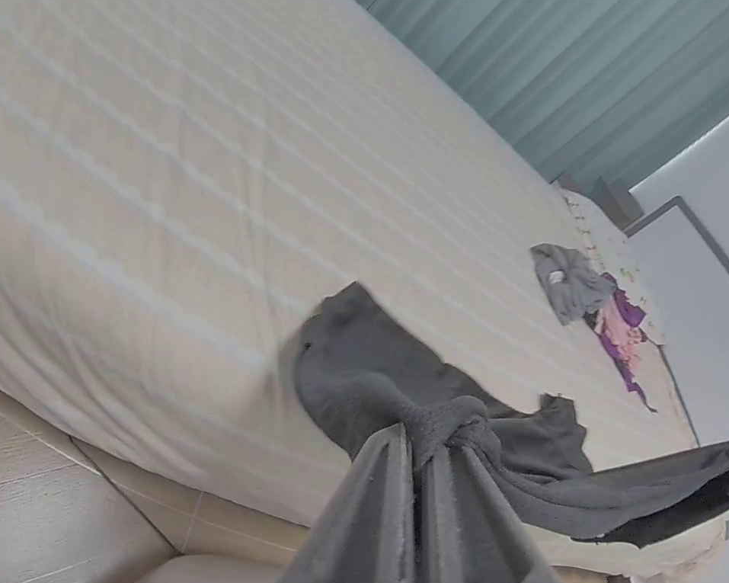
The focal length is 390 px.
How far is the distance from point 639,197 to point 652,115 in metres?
0.457

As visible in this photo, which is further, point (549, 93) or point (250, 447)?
point (549, 93)

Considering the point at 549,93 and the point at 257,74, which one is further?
the point at 549,93

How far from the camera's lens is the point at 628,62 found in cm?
140.5

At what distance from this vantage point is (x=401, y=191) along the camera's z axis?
681 millimetres

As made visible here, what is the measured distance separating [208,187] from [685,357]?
1.647m

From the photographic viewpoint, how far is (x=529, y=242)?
3.246ft

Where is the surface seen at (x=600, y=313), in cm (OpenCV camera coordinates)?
(64.3, 7.6, 97.3)

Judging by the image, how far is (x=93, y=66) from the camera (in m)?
0.367

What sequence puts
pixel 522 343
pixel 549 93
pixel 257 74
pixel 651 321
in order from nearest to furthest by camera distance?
1. pixel 257 74
2. pixel 522 343
3. pixel 651 321
4. pixel 549 93

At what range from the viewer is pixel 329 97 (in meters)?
0.689

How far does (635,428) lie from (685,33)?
1.799 meters

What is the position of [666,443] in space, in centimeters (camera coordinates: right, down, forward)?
(84.3, 47.1, 91.3)

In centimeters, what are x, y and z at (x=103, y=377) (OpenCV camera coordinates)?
(-22.8, 8.0, 31.9)

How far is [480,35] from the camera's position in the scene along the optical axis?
1485 mm

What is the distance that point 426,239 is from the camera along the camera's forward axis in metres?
0.646

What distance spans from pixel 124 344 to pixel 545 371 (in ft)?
2.151

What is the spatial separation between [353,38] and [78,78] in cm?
85.6

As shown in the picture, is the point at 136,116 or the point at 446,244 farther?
the point at 446,244

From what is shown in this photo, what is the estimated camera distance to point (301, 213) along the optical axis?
485 mm

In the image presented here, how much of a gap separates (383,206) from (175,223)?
338 millimetres

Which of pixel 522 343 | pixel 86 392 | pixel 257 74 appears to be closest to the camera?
pixel 86 392

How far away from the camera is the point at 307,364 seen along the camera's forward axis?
1.187ft
